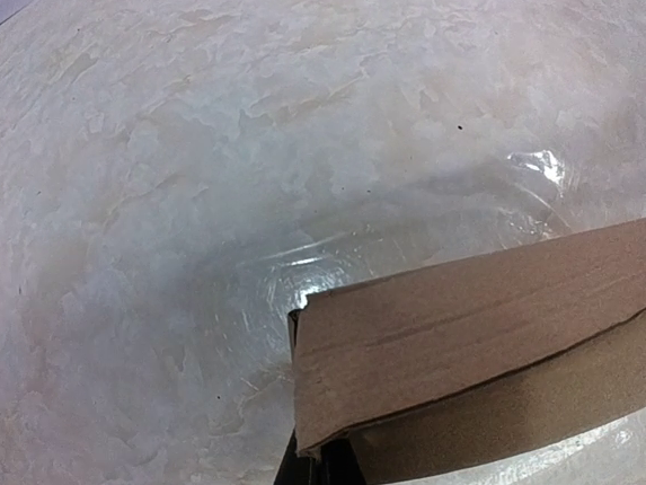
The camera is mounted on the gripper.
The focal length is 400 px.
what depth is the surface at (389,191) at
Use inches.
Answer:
About 8.2 in from the camera.
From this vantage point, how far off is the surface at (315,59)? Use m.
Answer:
It's roughly 0.238 m from the lens.
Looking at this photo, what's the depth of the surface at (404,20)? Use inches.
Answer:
9.4 in, roughly.
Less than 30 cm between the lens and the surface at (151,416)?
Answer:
Yes.
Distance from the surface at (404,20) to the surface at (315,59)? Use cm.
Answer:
I get 6.9 cm.
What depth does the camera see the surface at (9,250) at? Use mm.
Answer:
That's 233 mm.
